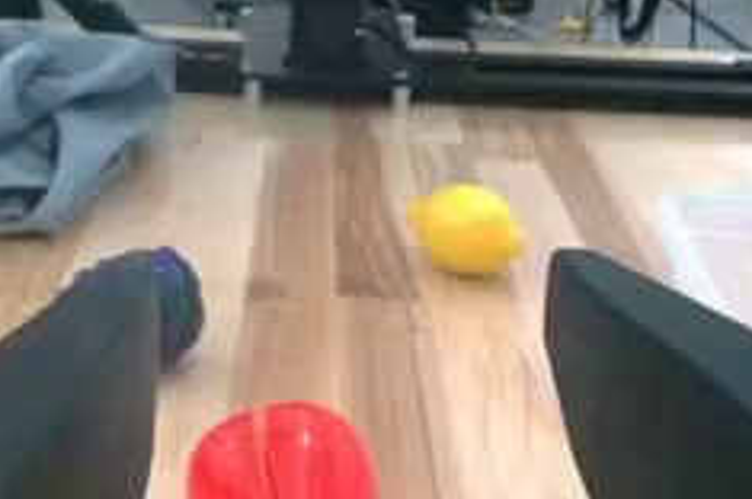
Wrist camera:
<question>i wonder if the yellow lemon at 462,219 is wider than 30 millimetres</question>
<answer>Yes.</answer>
